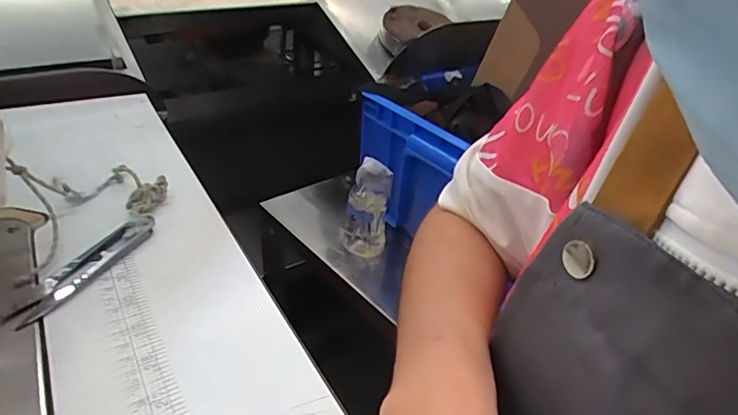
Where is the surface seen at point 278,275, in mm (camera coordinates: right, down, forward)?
(-184, 138, 1043)

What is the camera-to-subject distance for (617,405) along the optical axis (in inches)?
6.95

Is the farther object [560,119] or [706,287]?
[560,119]

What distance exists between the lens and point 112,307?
29.7 cm

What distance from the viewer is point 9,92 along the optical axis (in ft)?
1.642

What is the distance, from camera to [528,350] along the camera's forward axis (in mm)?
218

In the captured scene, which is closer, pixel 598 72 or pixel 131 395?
pixel 598 72

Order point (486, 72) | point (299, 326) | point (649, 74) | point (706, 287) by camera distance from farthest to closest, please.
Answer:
point (299, 326) > point (486, 72) > point (649, 74) > point (706, 287)

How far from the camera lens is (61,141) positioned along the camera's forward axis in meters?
0.480

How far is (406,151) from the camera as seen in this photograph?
0.734m

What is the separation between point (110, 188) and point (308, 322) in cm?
75.2

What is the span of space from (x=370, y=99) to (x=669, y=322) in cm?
63.2

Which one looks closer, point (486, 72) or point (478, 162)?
point (478, 162)

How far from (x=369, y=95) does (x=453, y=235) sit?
481 mm

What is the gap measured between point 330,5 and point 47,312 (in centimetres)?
91.8

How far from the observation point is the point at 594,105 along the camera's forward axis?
0.229 meters

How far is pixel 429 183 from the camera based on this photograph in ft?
2.742

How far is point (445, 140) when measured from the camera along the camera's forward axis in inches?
26.38

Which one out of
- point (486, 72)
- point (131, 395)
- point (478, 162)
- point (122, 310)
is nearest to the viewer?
point (131, 395)

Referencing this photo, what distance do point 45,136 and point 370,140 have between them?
437mm

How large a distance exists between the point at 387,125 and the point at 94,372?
22.27 inches

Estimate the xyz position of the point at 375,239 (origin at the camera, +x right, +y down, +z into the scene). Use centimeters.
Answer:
(1.0, 4.8, 75.7)

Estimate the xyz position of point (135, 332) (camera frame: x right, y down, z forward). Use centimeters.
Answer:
(-13.0, 6.9, 28.3)
